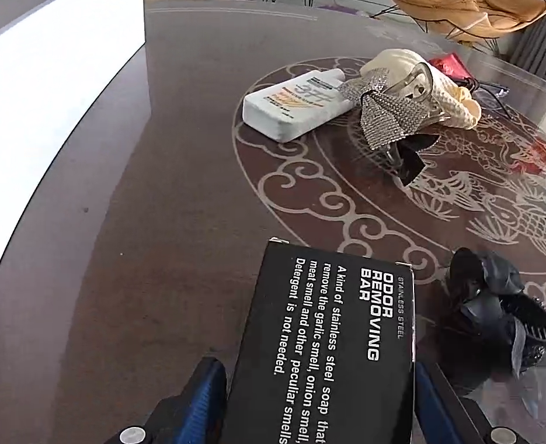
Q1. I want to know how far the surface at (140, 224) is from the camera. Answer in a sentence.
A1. The camera is separated from the surface at (140, 224) by 179 mm.

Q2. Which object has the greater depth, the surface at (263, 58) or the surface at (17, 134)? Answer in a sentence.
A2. Checking the surface at (263, 58) against the surface at (17, 134), the farther from the camera turns out to be the surface at (263, 58).

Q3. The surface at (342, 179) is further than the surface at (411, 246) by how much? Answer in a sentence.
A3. The range offset of the surface at (342, 179) beyond the surface at (411, 246) is 31 mm.

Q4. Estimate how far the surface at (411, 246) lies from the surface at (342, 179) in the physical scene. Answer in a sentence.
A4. Measured in 3D, the distance from the surface at (342, 179) to the surface at (411, 246) is 59 mm.

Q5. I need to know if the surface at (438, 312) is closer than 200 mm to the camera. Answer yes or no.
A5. Yes

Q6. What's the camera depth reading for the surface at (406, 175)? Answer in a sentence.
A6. The range from the camera to the surface at (406, 175) is 212 mm.

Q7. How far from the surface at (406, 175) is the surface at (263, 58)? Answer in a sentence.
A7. The distance from the surface at (263, 58) to the surface at (406, 175) is 198 mm.

